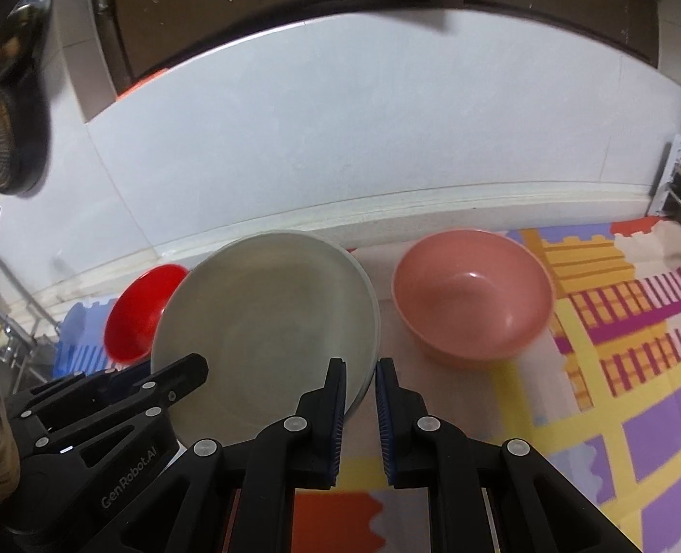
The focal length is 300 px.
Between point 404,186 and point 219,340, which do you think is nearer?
point 219,340

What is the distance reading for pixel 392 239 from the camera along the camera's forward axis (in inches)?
12.00

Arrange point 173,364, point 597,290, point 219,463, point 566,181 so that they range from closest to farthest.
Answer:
point 219,463
point 173,364
point 597,290
point 566,181

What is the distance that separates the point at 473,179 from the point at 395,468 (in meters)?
0.28

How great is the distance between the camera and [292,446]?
2.77 inches

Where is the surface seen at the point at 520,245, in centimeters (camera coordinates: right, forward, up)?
(15.0, 21.6, 2.7)

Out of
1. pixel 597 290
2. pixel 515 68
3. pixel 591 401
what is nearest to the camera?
pixel 591 401

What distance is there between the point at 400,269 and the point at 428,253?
0.112 ft

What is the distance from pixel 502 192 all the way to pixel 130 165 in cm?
39.9

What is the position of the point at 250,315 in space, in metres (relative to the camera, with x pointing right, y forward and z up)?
(-0.056, 0.179, -0.024)

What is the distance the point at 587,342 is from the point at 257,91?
0.36 m

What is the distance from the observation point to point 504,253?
0.23m

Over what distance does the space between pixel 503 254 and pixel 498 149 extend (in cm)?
11.1

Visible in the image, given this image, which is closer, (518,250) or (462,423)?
(462,423)

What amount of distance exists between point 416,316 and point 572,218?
253mm

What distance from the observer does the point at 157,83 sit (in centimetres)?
18.6

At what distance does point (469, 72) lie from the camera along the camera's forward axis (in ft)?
0.63

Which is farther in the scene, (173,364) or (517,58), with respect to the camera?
(517,58)

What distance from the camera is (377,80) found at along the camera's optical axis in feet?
0.68

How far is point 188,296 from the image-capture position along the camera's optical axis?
0.532 ft

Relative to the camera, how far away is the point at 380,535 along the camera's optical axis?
138 millimetres

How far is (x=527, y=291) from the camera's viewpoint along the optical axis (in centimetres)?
20.7

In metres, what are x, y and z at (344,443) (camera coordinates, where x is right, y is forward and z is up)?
(0.002, 0.191, -0.120)
